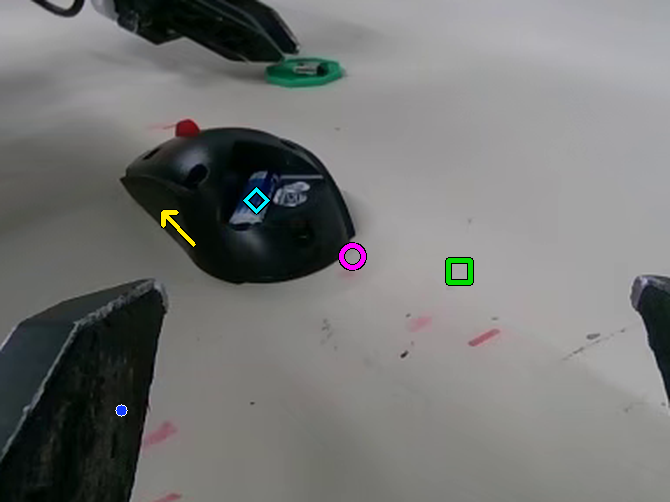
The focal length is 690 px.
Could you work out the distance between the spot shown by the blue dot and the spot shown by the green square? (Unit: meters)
0.162 m
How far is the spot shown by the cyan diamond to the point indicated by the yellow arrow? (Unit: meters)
0.043 m
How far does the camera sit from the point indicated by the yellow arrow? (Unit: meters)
0.259 m
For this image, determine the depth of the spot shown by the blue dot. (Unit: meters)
0.083 m
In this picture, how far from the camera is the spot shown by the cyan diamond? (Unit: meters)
0.239 m
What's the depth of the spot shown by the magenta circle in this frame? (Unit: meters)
0.243 m
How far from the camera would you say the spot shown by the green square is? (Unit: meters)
0.230 m
